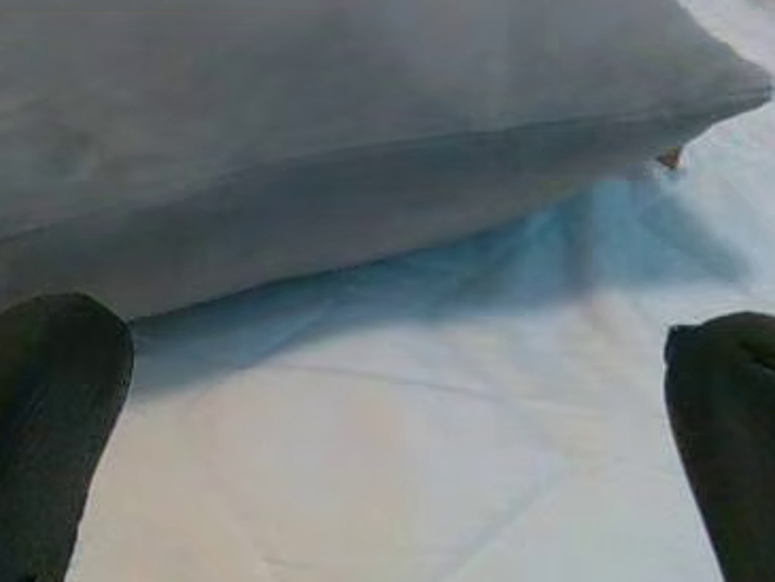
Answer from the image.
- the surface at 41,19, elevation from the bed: 14.3 cm
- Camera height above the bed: 29.2 cm
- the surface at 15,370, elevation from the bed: 23.0 cm
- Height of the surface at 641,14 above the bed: 11.4 cm
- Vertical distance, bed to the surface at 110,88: 12.7 cm
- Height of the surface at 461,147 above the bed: 9.1 cm
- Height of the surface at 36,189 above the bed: 10.9 cm
